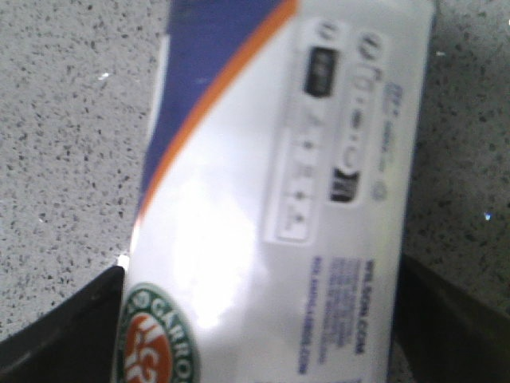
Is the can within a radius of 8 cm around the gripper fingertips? yes
